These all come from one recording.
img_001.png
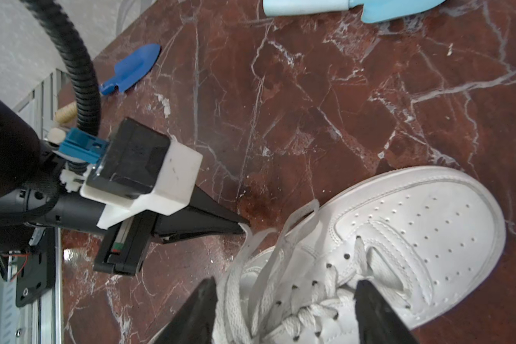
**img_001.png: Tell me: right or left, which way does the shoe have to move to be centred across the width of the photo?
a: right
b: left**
b: left

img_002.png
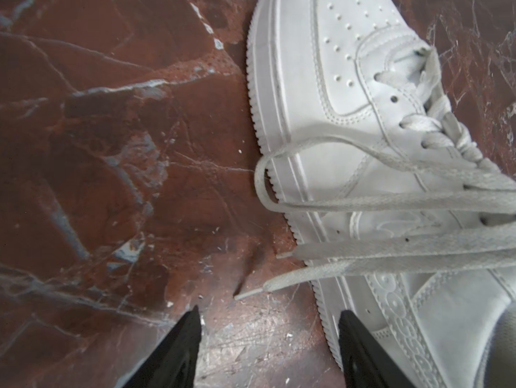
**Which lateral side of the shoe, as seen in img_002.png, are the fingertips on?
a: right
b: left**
b: left

